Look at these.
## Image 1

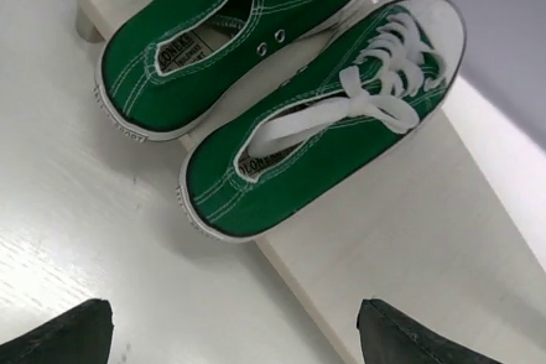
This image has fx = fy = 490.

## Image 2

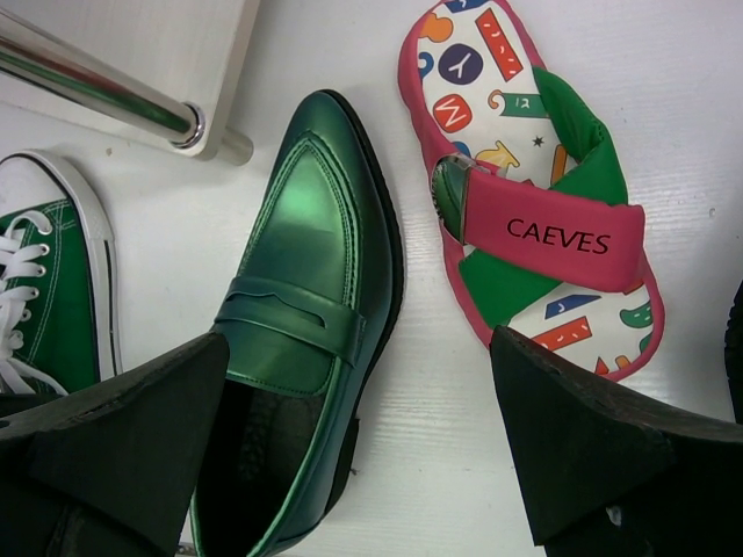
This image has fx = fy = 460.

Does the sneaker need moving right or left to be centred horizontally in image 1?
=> left
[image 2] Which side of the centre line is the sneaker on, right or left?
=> left
